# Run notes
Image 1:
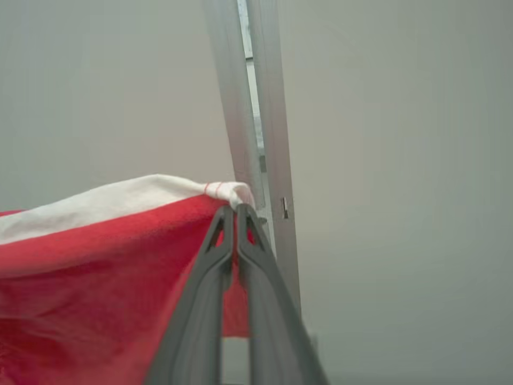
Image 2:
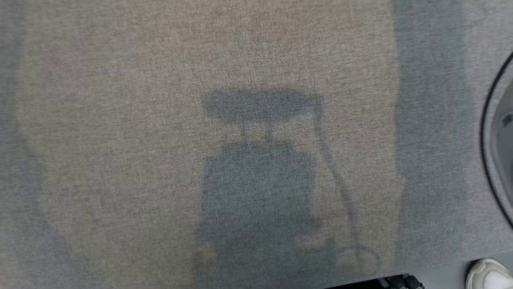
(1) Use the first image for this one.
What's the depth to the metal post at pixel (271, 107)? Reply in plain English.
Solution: Looks like 33.4 cm.
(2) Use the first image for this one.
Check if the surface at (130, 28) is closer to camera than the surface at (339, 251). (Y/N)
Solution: Y
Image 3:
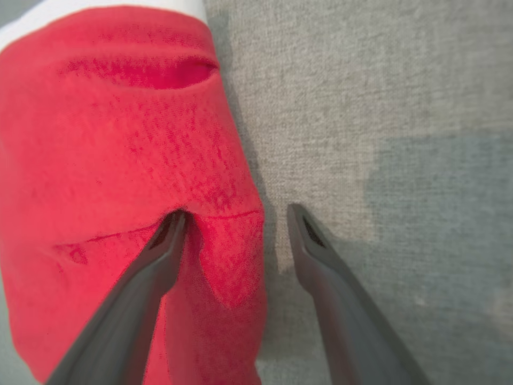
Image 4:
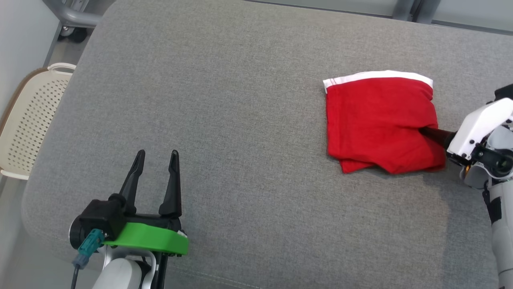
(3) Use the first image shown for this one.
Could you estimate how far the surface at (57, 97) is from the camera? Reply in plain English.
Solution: Estimated at 34.8 cm.
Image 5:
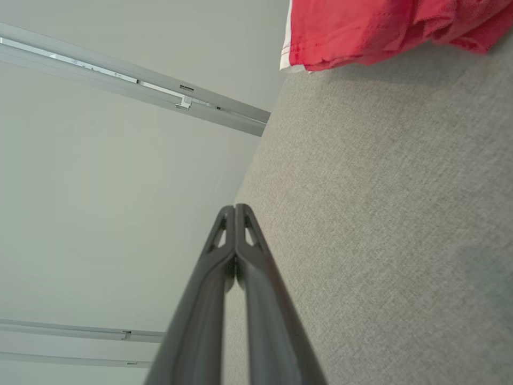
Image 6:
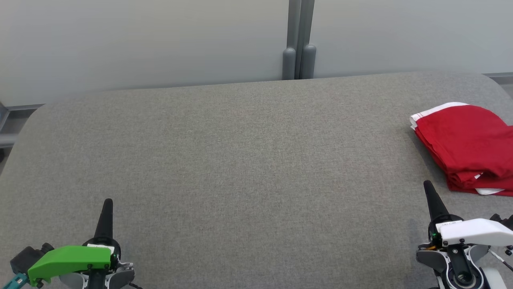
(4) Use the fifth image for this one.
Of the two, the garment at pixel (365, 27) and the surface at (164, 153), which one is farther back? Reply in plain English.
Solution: I'd go with the surface at (164, 153).
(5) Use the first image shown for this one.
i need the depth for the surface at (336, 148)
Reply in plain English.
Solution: I'd say 34.7 cm.
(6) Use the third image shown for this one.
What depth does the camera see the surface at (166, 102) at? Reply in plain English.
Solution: It's 8.8 cm away.
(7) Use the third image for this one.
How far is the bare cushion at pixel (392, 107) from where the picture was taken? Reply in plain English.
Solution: The bare cushion at pixel (392, 107) sits about 8.7 cm away.
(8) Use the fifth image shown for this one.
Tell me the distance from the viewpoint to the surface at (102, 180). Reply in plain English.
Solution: Roughly 71.3 cm from the viewpoint.
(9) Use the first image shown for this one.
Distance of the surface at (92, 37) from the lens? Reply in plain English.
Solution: Looks like 31.8 cm.
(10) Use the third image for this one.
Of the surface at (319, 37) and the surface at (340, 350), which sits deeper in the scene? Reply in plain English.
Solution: the surface at (319, 37)
